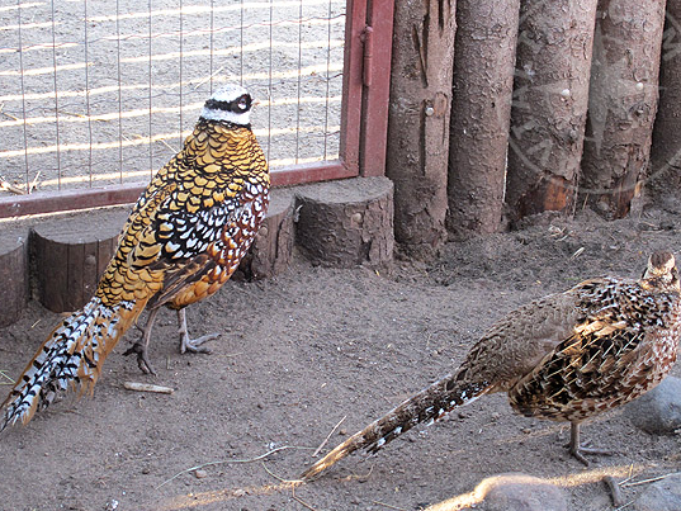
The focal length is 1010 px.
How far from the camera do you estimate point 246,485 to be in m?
3.82

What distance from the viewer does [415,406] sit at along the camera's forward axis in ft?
12.4

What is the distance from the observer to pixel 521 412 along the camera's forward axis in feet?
12.6

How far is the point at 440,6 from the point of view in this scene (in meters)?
5.26

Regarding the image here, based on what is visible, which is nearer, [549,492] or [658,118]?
[549,492]

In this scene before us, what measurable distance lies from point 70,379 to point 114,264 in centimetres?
52

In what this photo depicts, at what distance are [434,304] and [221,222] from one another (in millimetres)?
1330

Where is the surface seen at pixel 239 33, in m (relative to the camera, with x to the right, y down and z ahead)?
(-0.79, -1.72, 7.82)

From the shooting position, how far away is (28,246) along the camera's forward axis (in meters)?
4.73

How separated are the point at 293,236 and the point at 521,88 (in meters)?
1.54

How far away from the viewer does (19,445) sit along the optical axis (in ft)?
13.1

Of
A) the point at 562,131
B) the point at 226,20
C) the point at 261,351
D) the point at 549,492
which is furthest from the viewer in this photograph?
the point at 226,20

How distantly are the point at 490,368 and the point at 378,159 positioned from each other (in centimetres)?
201

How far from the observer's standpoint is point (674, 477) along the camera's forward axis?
3.71 meters

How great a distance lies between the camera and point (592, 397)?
3691 millimetres

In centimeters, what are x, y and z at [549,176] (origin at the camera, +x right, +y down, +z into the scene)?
(120, -45, 578)

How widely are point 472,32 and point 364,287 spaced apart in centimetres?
148

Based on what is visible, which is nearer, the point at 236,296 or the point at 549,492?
the point at 549,492

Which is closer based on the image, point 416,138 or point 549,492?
point 549,492

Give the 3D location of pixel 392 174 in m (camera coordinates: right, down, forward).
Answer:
(0.29, -0.45, 5.62)

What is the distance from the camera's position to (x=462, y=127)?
5586mm

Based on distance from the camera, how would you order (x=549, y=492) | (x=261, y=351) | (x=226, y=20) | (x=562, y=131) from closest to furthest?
(x=549, y=492), (x=261, y=351), (x=562, y=131), (x=226, y=20)

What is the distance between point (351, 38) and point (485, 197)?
1.20 m
